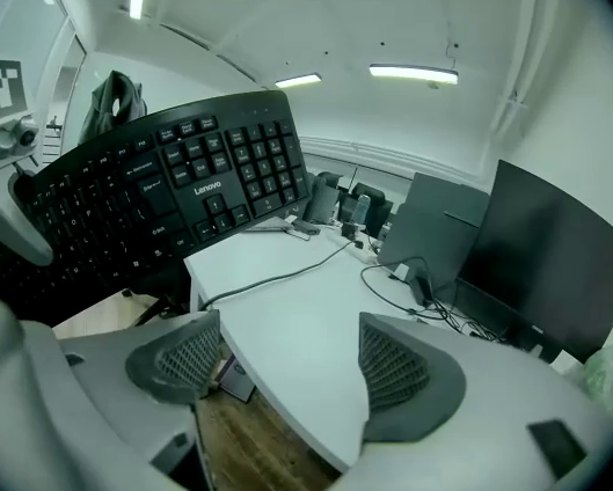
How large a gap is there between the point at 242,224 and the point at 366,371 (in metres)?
0.163

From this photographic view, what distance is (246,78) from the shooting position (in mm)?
3068

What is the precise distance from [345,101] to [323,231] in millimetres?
3970

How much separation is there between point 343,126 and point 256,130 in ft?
13.720

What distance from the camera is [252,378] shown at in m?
0.170

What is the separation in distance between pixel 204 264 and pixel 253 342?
181 millimetres

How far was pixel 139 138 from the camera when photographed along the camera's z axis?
0.309 feet

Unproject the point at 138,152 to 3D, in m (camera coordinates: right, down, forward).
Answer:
(-0.143, -0.078, 0.097)

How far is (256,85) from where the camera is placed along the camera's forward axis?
3347 mm

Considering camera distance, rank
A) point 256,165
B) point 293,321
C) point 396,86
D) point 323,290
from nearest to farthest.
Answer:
1. point 256,165
2. point 293,321
3. point 323,290
4. point 396,86

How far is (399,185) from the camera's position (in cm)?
332.4

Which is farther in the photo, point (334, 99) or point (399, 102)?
point (334, 99)

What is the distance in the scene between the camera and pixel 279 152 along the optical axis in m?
0.178

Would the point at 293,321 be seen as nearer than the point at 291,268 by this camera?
Yes

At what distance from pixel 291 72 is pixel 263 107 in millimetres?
4675

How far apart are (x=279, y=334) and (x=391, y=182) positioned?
3954 mm

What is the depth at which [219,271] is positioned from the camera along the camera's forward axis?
0.975 feet

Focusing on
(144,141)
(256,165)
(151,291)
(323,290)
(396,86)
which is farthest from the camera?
(396,86)

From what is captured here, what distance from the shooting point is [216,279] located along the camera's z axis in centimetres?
27.4

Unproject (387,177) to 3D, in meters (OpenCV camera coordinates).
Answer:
(1.760, -1.410, 3.443)

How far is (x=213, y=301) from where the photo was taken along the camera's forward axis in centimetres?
22.9

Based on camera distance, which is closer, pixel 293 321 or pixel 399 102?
pixel 293 321

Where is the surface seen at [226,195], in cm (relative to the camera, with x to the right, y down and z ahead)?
(-8.0, -5.0, 15.8)
